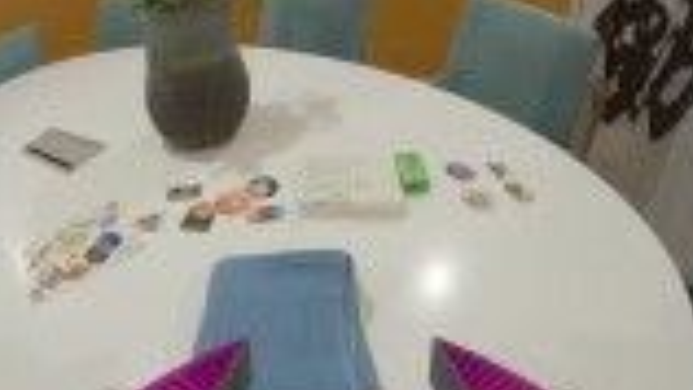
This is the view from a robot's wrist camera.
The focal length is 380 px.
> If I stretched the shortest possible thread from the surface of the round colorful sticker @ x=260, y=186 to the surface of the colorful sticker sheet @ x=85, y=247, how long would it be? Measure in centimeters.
About 15cm
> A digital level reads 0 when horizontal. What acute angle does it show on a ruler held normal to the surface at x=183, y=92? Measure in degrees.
About 12 deg
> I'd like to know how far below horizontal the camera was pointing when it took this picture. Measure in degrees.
About 38 deg
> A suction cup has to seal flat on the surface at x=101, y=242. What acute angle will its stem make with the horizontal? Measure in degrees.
About 89 deg
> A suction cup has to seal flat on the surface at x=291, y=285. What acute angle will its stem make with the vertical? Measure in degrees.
About 23 deg
